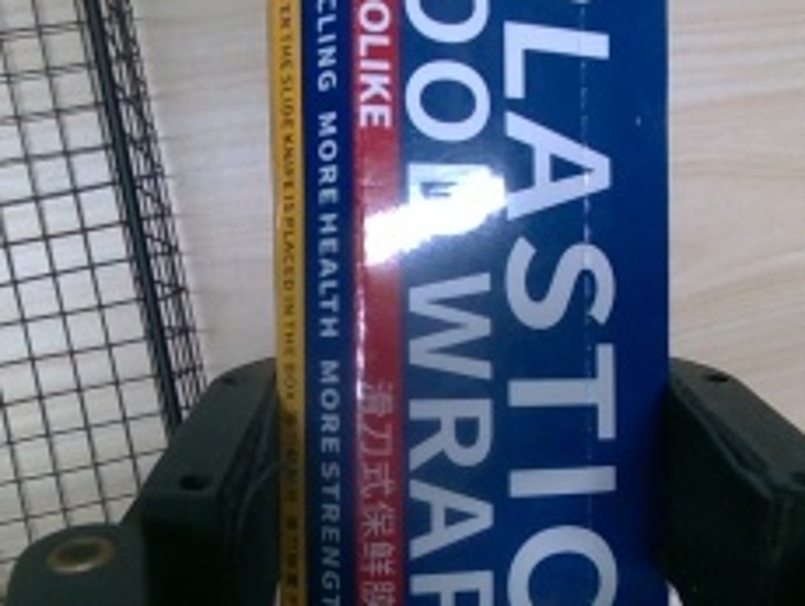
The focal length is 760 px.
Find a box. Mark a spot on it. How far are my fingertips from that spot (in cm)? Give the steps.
Where the fingertips would meet: pixel (460, 418), depth ≈ 11.4 cm
Box: pixel (470, 61), depth ≈ 8.7 cm
Forward = object depth − fingertip depth = 8.7 − 11.4 = -2.7 cm
Right of the fingertips ≈ -0.1 cm
Down from the fingertips ≈ -4.2 cm
Straight-line distance = √(forward² + right² + down²) = √((-2.7)² + (-0.1)² + (-4.2)²) = 5.0 cm
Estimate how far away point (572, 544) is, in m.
0.09
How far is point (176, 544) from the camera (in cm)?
7.0
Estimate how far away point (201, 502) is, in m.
0.07
